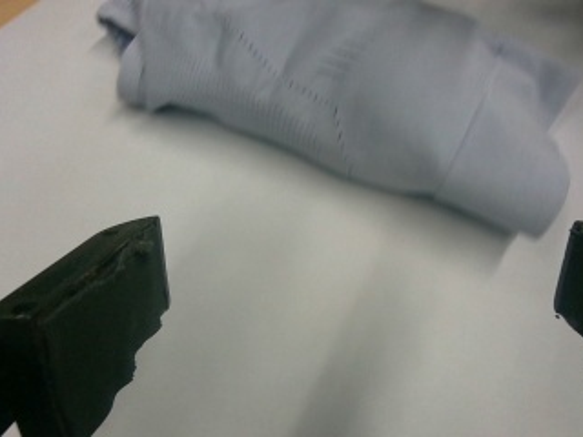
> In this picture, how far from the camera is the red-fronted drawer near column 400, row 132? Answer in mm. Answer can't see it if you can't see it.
can't see it
> distance from camera to the cloth near column 347, row 101? Answer in mm. Answer can't see it if you can't see it.
212 mm
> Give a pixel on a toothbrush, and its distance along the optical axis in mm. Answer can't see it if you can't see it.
can't see it
> What's the range from the camera to the spot at pixel column 81, row 39? Answer in mm.
322 mm
